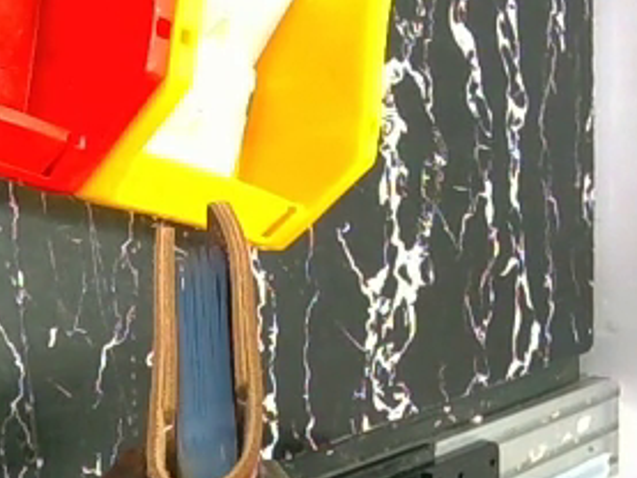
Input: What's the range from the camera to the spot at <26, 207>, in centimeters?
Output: Looks like 37.1cm.
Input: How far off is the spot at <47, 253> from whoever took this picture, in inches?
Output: Its depth is about 14.9in.
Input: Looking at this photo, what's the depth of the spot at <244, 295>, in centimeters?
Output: Maybe 13.6cm.
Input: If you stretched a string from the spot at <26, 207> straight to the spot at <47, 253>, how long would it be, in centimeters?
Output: That's roughly 2.1cm.
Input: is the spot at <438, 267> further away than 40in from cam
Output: no
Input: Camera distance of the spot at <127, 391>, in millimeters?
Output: Close to 407mm.
